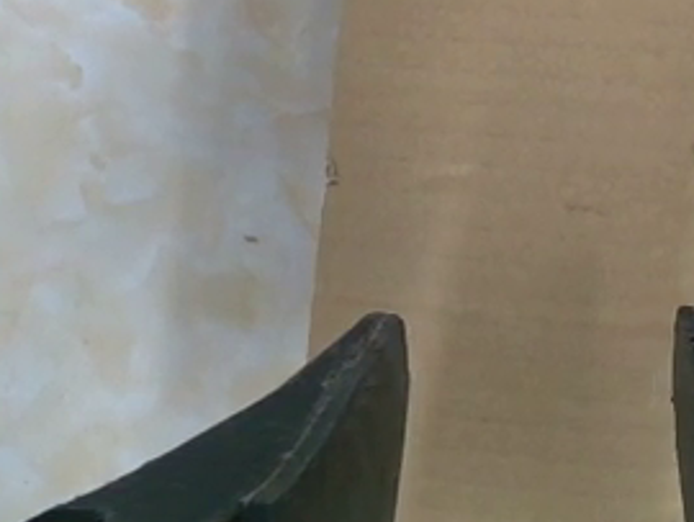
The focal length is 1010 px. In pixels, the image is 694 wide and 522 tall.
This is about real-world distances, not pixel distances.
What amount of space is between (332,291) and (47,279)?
0.107 meters

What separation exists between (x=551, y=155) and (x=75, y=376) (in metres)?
0.151

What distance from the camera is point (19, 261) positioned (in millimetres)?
285

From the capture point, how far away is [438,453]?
0.672 ft

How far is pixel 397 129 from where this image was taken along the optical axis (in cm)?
20.7

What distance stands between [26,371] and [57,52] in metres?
0.085

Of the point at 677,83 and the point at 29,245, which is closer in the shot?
the point at 677,83

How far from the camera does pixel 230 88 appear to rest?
28.7 cm

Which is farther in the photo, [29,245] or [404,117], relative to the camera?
[29,245]

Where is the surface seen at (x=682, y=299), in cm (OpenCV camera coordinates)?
(6.7, 0.8, 19.3)

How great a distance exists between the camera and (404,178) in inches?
8.13

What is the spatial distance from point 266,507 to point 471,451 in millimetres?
126

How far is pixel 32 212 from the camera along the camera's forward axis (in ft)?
0.935

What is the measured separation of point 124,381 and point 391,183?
116 millimetres

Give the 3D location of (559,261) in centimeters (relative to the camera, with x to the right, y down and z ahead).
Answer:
(4.3, 0.0, 19.9)

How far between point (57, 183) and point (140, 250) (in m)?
0.028

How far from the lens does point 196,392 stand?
0.950 feet

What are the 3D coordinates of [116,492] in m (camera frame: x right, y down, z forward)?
(-0.019, 0.019, 0.090)

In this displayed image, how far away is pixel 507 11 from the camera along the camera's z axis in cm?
20.2

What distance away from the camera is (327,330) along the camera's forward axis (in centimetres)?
21.1
